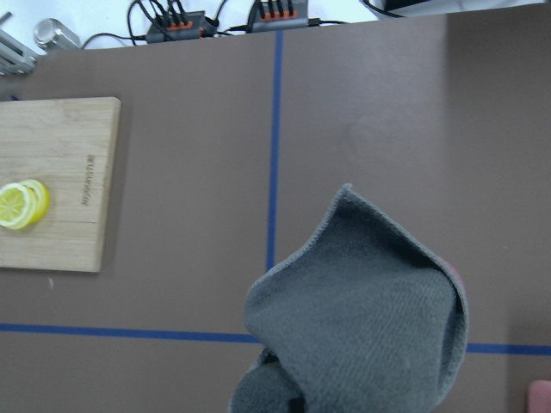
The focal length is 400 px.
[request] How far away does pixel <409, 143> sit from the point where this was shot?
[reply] About 46.6 cm
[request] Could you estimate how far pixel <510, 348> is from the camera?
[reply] About 41.5 cm
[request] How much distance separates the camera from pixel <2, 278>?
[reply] About 53.2 cm
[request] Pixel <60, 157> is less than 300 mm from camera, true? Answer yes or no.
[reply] No
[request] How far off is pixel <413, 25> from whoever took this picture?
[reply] About 48.6 cm
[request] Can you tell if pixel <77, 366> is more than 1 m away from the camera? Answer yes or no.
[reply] No
